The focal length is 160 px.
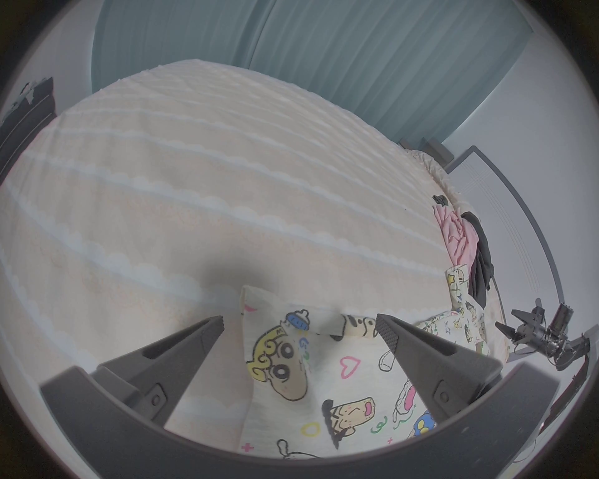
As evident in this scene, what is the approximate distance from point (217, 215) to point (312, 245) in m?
0.10

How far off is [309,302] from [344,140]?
42.6 cm

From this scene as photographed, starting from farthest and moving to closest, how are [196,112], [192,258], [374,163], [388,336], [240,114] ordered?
1. [374,163]
2. [240,114]
3. [196,112]
4. [192,258]
5. [388,336]

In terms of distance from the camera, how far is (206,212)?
13.3 centimetres

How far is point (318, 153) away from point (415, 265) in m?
0.26

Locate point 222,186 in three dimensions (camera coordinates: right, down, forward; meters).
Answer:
(-0.078, -0.055, 0.155)

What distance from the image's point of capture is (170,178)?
0.13 meters

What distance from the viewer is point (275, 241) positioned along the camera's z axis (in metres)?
0.15

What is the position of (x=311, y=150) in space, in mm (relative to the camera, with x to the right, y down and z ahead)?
(24, -163, 273)

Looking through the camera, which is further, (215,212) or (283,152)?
(283,152)

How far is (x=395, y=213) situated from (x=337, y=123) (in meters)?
0.38

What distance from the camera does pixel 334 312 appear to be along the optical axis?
137 mm

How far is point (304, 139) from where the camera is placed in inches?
11.30

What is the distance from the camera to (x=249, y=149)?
0.20 m

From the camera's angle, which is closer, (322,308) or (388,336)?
(388,336)

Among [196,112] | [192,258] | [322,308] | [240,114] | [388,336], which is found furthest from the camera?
[240,114]

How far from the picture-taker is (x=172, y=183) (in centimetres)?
13.1

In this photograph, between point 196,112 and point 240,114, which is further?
point 240,114

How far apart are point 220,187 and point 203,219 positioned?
1.68 inches

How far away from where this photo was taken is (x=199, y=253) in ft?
0.38

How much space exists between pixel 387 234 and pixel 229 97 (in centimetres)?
44.2

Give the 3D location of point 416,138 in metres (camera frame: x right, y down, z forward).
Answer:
(1.101, -0.942, 1.160)

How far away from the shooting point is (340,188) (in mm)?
244
